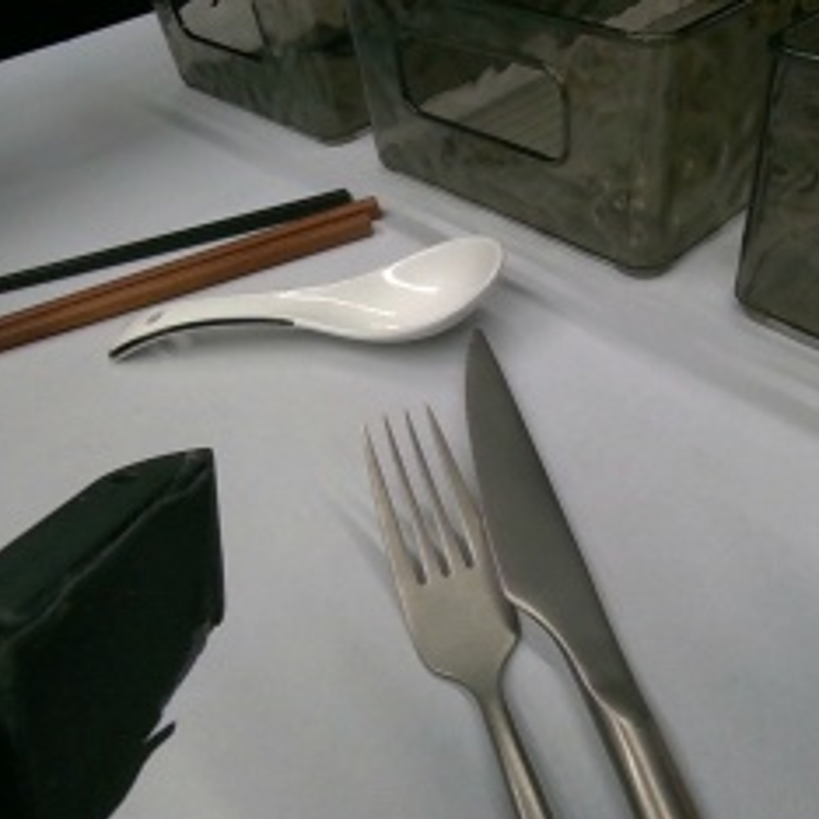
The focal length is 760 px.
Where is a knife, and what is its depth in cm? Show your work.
Position in the image: (540, 561)
Opposite edges: (526, 611), (593, 581)
Apparent span = √((593 - 526)² + (611 - 581)²) = 73 px
Actual span ≈ 1.6 cm
Depth = focal length · actual span / apparent span = 760 · 1.6 / 73 = 16.7 cm
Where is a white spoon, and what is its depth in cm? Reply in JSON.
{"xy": [400, 302], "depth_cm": 23.4}
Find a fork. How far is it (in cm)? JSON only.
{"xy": [456, 610], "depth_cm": 16.8}
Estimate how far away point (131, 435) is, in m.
0.224
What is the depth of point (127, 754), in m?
0.069
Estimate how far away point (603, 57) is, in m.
0.211
